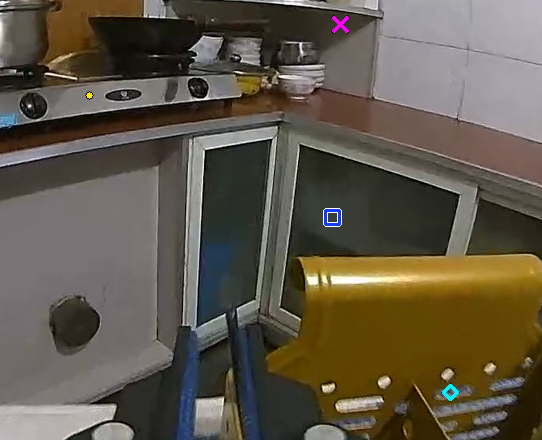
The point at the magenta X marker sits 174 cm from the camera.
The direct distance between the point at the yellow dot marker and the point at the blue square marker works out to 69 cm.
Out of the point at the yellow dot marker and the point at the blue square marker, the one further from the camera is the point at the blue square marker.
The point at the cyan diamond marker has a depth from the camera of 19 cm.
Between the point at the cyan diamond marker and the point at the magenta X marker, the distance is 175 cm.
